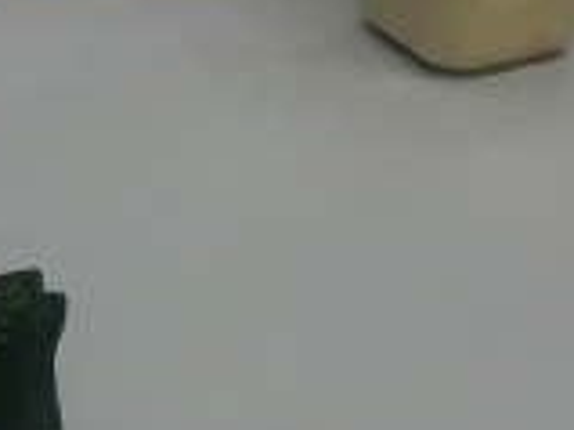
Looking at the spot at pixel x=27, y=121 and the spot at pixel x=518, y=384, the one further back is the spot at pixel x=27, y=121.
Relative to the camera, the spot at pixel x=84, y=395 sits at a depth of 19.2 centimeters.
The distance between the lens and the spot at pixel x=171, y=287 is 22.2 centimeters.
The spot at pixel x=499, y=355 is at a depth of 19.8 centimeters.
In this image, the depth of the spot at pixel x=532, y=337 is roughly 20.4 centimeters.
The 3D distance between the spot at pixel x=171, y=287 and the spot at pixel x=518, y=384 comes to 9.8 centimeters.
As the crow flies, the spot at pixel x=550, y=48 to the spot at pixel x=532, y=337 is 17.4 centimeters.
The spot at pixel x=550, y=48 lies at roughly 33.4 centimeters from the camera.
